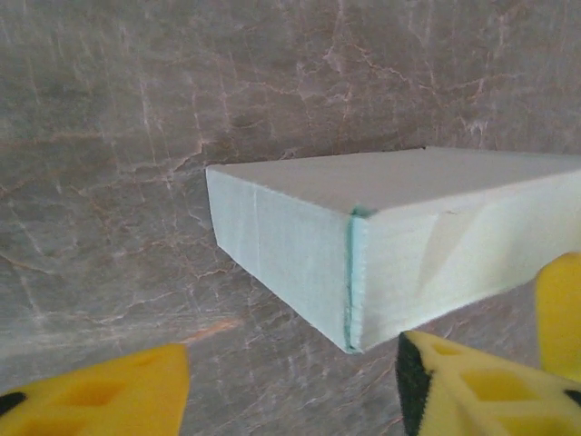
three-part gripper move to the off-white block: right 2.0 centimeters; up 2.9 centimeters; forward 0.7 centimeters
